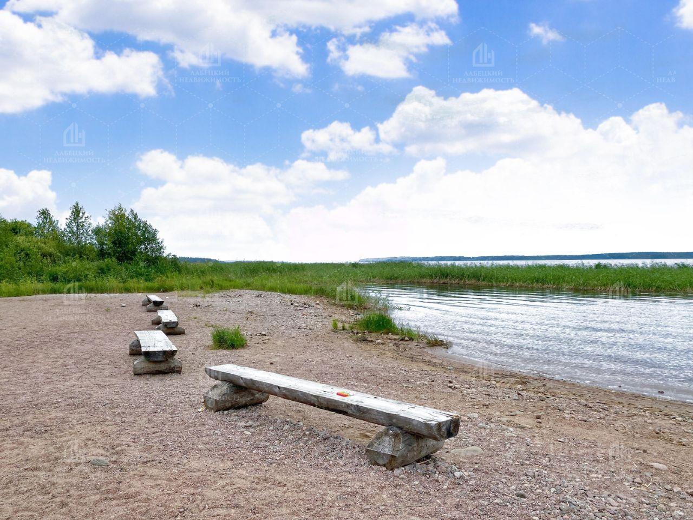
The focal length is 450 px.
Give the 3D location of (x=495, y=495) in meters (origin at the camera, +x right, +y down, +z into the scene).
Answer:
(1.04, 1.64, 3.14)

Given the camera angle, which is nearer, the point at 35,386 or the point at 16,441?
the point at 16,441

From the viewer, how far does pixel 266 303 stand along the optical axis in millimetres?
14289

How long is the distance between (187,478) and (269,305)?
10.7 metres

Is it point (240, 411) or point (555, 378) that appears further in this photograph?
point (555, 378)

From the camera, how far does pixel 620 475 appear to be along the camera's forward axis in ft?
11.9

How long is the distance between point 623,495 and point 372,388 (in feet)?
10.4

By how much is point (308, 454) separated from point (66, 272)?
62.4ft

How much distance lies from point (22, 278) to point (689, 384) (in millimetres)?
21710

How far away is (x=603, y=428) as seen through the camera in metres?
5.01

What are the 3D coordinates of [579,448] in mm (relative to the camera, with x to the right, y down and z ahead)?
(2182, 1770, 4227)

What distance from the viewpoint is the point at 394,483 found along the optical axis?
3.23 meters

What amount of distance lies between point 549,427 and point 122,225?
22.0 meters

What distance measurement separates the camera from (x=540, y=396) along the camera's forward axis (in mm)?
6234

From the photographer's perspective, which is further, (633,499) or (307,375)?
(307,375)

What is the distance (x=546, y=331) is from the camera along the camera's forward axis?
11805 mm

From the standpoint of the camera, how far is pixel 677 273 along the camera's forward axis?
2516cm

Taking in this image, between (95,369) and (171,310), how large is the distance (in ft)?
19.3

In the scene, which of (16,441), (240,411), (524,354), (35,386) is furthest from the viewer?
(524,354)

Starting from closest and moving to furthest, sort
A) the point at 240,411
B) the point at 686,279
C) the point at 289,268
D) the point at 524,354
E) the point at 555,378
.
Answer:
the point at 240,411
the point at 555,378
the point at 524,354
the point at 686,279
the point at 289,268

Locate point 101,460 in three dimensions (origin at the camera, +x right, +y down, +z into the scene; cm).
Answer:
(-190, 156, 350)

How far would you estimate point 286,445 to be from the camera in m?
3.92

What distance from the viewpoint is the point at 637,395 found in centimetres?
666
